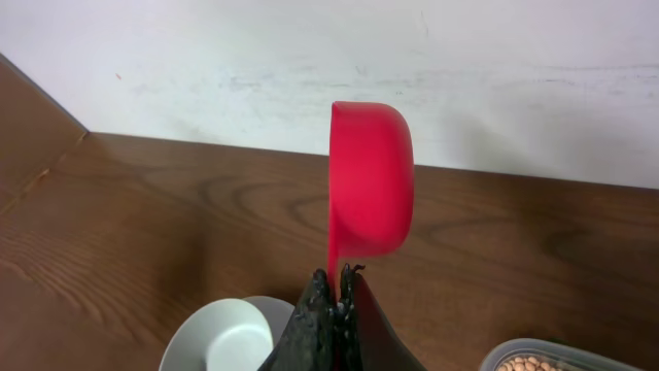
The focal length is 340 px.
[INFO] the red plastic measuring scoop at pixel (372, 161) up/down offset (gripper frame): up: 3.7 cm
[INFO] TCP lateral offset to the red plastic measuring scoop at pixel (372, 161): right: 1.3 cm
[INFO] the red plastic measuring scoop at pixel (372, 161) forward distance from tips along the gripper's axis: 1.7 cm
